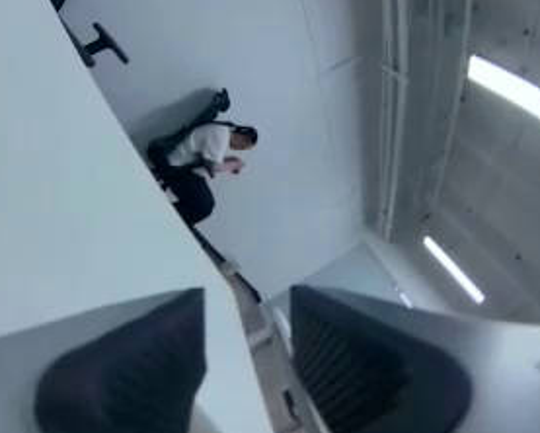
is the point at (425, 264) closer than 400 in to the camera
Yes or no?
Yes.
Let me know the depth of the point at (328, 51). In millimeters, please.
It's about 2515 mm away.
